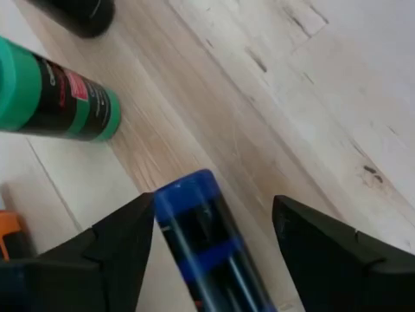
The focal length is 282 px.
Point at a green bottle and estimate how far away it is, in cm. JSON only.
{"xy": [42, 83], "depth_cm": 10.3}
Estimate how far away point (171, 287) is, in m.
0.155
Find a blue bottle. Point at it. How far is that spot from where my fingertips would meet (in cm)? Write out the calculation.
Where the fingertips would meet: pixel (217, 206), depth ≈ 10.9 cm
Blue bottle: pixel (201, 238), depth ≈ 12.0 cm
Forward = object depth - fingertip depth = 12.0 - 10.9 = 1.1 cm
Right of the fingertips ≈ -0.5 cm
Down from the fingertips ≈ 1.6 cm
Straight-line distance = √(forward² + right² + down²) = √(1.1² + (-0.5)² + 1.6²) = 2.0 cm
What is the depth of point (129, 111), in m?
0.163
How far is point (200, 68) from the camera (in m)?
0.153
